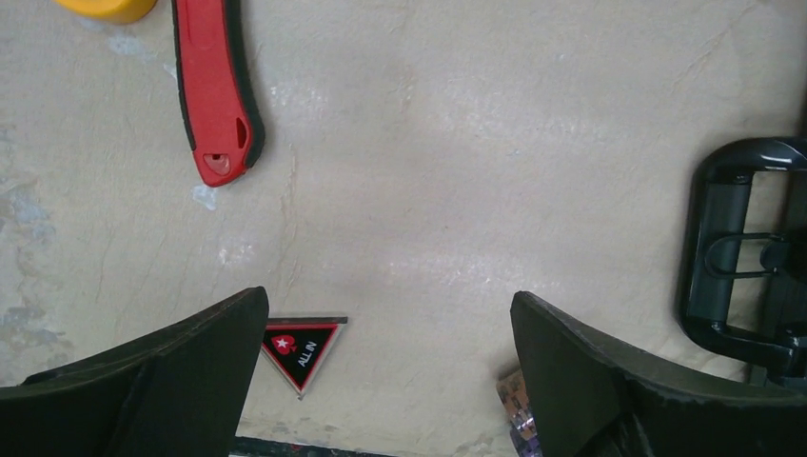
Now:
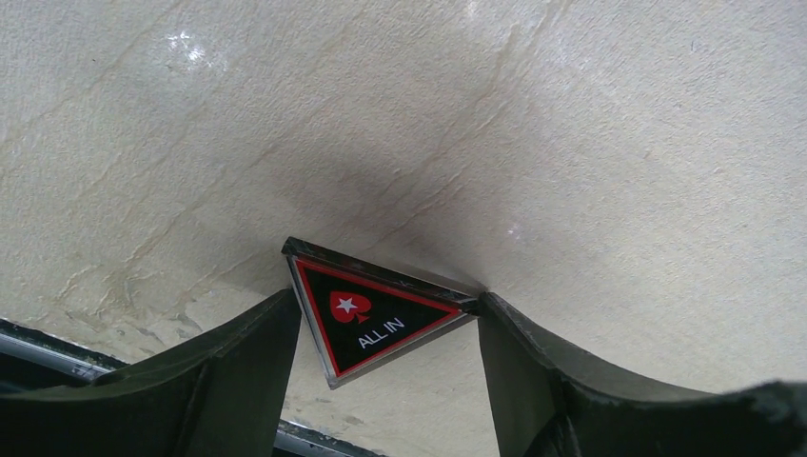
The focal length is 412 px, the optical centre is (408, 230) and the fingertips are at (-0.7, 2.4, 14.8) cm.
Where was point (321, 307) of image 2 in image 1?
[268, 352]
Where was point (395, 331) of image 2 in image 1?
[313, 349]
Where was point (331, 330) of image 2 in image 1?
[282, 361]
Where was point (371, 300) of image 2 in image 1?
[292, 335]
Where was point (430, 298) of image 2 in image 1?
[316, 326]
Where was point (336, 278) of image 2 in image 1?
[272, 330]
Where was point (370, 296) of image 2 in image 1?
[291, 333]
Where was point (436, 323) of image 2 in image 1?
[330, 336]
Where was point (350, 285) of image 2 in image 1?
[280, 331]
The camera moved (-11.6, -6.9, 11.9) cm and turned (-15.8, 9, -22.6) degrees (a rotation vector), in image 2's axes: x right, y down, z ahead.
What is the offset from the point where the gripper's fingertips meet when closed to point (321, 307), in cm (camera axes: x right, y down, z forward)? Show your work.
Match in image 1: (268, 352)
Lens distortion: small
Corrected for the turn = (268, 352) rotated by (15.8, -9, 22.6) degrees = (180, 164)
Parallax in y = 164 - 307 = -143 px
Pixels from centre = 164 - 230 = -66 px
Depth = (focal length * move down - pixels from centre * move ahead) / parallax = (412 * (-6.9) - (-66) * 11.9) / (-143) = (-2842.8 - (-785.4)) / (-143) = -2057.4 / (-143) = 14.4 cm
Right of the camera = (x - centre x) * depth / focal length = (321 - 408) * 14.4 / 412 = -3.0 cm
Down from the camera = (y - centre y) * depth / focal length = (307 - 230) * 14.4 / 412 = 2.7 cm
From the fingertips = (right, down, depth) - fingertips = (-3.0, 2.7, 14.4) - (-0.7, 2.4, 14.8) = (-2.3, 0.3, -0.4) cm
Between the fingers? maybe
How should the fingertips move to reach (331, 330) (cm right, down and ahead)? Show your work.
Match in image 1: (282, 361)
Lens distortion: small
Corrected for the turn = (282, 361) rotated by (15.8, -9, 22.6) degrees = (193, 178)
Parallax in y = 178 - 330 = -152 px
Pixels from centre = 178 - 230 = -52 px
Depth = (focal length * move down - pixels from centre * move ahead) / parallax = (412 * (-6.9) - (-52) * 11.9) / (-152) = (-2842.8 - (-618.8)) / (-152) = -2224 / (-152) = 14.6 cm
Right of the camera = (x - centre x) * depth / focal length = (331 - 408) * 14.6 / 412 = -2.7 cm
Down from the camera = (y - centre y) * depth / focal length = (330 - 230) * 14.6 / 412 = 3.5 cm
From the fingertips = (right, down, depth) - fingertips = (-2.7, 3.5, 14.6) - (-0.7, 2.4, 14.8) = (-2.0, 1.1, -0.2) cm
Between the fingers? maybe
